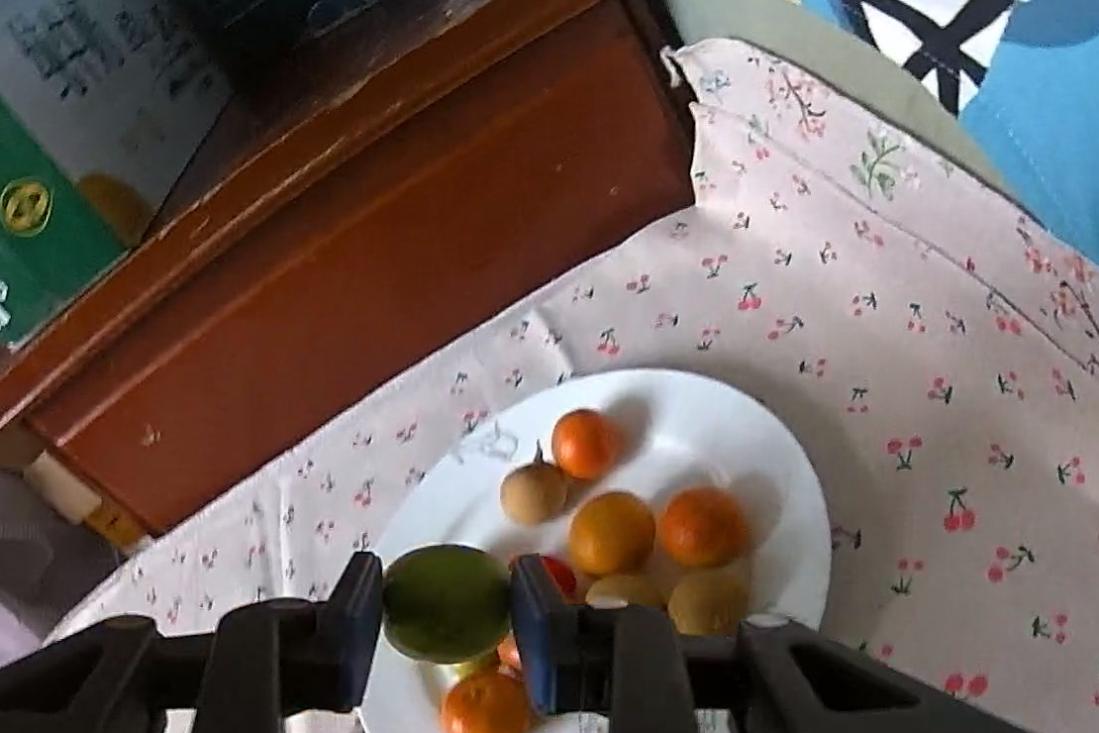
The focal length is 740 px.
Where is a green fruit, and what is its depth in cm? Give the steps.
Location: (444, 591)
Edges: (446, 545), (446, 664)
Size in the image = 664 - 545 = 119 px
Actual size ≈ 2.3 cm
Distance from the camera = focal length * actual size / size in the image = 740 * 2.3 / 119 = 14.3 cm
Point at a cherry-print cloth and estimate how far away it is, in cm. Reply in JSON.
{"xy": [1027, 449], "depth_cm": 20.2}
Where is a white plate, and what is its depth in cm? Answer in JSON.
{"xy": [691, 431], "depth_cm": 29.3}
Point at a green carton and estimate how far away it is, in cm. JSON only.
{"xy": [20, 109], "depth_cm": 30.6}
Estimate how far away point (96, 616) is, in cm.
47.1
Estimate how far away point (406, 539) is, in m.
0.341
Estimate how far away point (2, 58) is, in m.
0.303
